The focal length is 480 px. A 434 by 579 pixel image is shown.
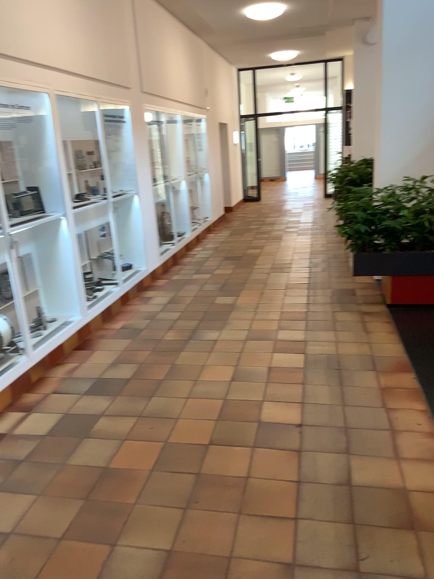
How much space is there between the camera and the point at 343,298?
16.0 feet

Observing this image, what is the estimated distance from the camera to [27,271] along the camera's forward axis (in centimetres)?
415

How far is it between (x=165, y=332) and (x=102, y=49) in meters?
2.82

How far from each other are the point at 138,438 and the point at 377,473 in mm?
1326

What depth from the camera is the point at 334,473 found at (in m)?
2.41

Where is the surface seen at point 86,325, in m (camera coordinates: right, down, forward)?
(-1.25, 0.41, 4.61)

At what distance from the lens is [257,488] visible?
2.33 metres

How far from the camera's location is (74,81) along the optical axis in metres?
4.20

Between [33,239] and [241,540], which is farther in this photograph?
[33,239]

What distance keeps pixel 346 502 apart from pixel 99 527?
1127mm

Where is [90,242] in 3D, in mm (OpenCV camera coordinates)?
(-1264, -414, 4840)

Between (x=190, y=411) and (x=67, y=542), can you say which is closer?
(x=67, y=542)

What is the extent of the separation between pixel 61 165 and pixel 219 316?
200 cm

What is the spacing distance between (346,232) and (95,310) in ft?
8.51

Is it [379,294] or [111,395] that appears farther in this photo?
[379,294]

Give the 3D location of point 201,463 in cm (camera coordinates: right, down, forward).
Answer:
(-8, 96, 255)

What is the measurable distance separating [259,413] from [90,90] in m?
3.32

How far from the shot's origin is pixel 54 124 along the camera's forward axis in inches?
160

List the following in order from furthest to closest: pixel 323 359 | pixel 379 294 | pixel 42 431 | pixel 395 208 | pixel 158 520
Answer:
pixel 379 294 → pixel 395 208 → pixel 323 359 → pixel 42 431 → pixel 158 520

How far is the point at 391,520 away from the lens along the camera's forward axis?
6.87ft

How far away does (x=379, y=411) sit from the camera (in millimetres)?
2910

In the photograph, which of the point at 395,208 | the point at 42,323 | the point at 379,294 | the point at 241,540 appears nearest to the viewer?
the point at 241,540

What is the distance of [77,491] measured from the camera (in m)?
2.41
